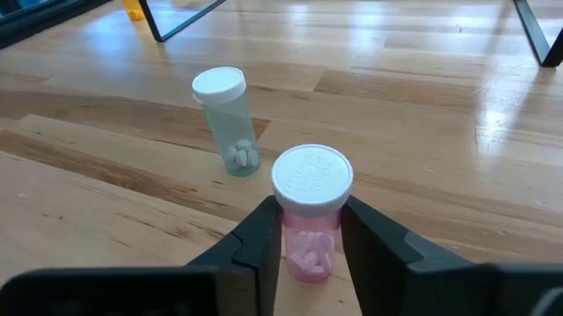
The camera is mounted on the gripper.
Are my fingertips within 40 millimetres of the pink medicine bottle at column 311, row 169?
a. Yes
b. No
a
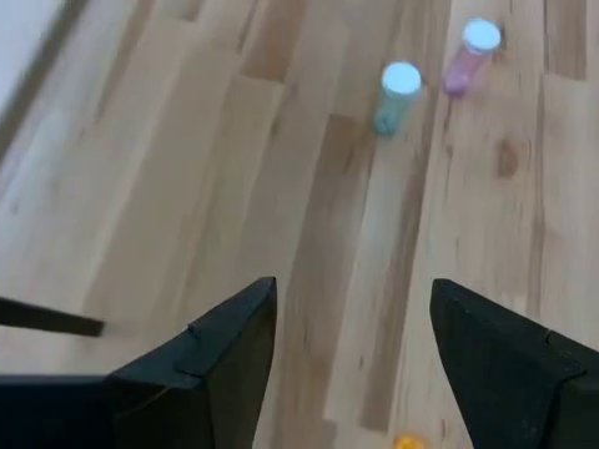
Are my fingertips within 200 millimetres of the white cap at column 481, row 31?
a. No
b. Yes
a
